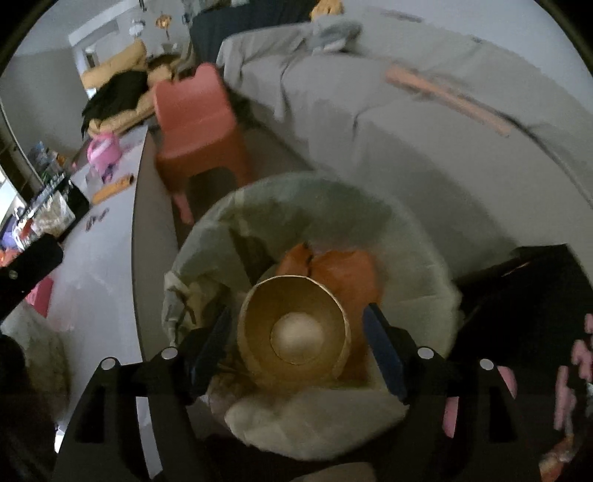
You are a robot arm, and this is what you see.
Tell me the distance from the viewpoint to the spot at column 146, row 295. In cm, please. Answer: 32.2
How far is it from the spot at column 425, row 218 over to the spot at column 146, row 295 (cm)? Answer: 55.3
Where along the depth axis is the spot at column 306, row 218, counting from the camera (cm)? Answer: 23.0
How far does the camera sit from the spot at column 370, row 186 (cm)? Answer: 55.5
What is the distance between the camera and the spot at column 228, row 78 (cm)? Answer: 103.0
